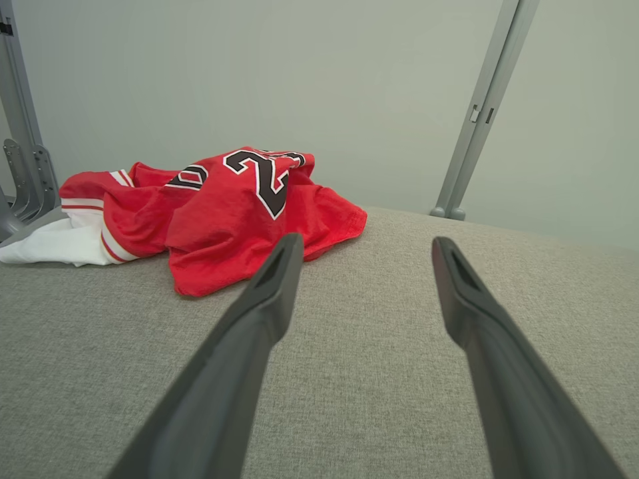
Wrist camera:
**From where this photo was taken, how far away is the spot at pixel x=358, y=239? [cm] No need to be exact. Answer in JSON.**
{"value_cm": 35}

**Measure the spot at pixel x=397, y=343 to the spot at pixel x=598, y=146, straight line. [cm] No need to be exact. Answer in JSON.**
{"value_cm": 74}

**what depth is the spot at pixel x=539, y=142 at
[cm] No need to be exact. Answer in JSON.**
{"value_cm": 65}

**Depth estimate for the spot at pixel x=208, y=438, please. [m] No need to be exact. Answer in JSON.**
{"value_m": 0.06}

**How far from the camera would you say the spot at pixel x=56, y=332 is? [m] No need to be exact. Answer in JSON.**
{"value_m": 0.23}

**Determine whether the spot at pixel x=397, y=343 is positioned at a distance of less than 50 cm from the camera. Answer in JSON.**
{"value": true}

